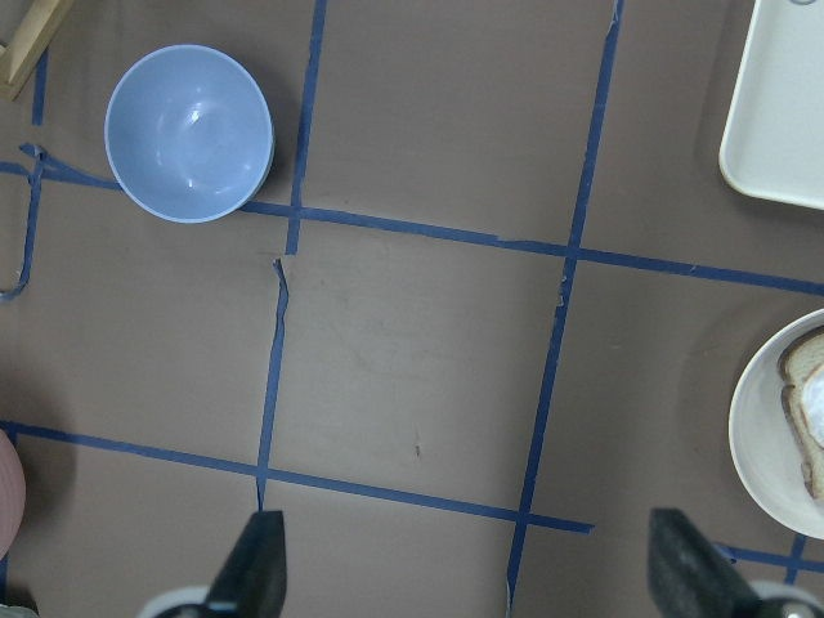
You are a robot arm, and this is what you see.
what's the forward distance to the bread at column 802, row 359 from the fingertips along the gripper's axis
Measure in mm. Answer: 327 mm in the pointing direction.
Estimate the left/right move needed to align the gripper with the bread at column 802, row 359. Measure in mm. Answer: Close to 306 mm right.
